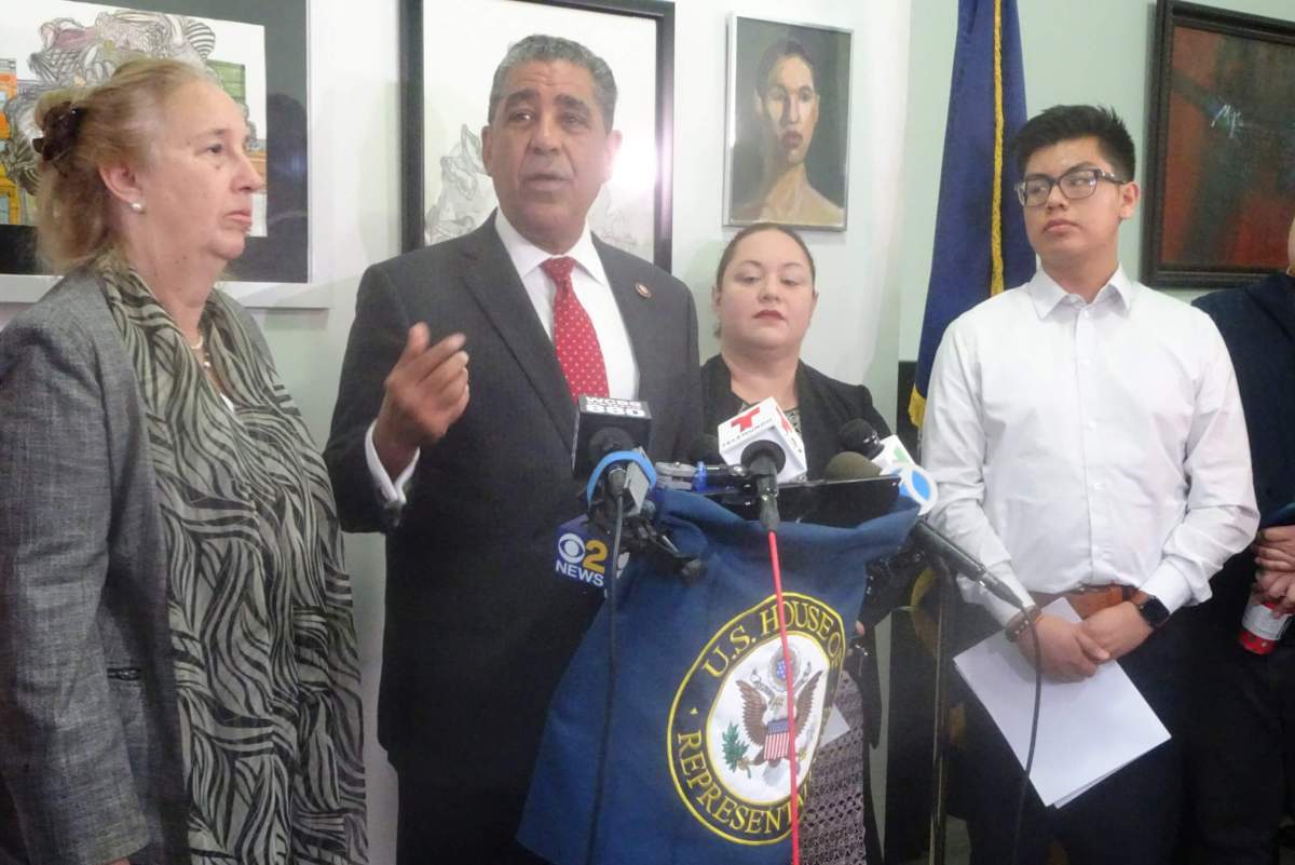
Prompt: For the white dress shirt at pixel x=1088, y=442, is its width over 0.65 ft? True or false?
Response: True

Prompt: Need the bigger of the eyeglasses at pixel x=1066, y=183 and the microphone at pixel x=925, y=530.
Response: microphone

